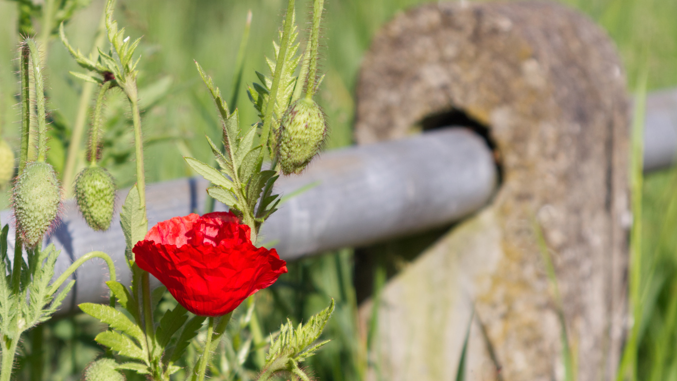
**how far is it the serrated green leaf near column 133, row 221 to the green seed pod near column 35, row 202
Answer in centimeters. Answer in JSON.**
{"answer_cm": 3.2}

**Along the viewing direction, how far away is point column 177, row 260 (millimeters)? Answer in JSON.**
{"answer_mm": 297}

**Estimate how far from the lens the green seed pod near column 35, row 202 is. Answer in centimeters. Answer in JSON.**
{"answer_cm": 30.6}

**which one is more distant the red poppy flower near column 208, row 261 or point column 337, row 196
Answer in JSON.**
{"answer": "point column 337, row 196"}

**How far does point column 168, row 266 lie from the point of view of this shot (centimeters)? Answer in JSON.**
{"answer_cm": 30.0}

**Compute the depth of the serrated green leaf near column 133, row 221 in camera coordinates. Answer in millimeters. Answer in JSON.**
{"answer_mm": 325}

